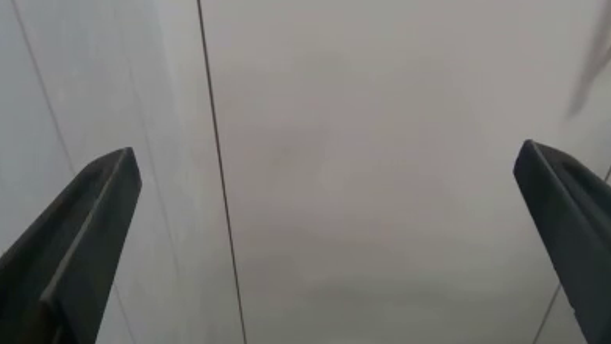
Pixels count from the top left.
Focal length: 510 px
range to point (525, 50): 522 millimetres
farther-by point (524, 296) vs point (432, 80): 216 millimetres
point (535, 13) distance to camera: 497 millimetres
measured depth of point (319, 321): 774 millimetres
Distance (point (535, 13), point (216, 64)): 318 millimetres
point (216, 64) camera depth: 520 millimetres
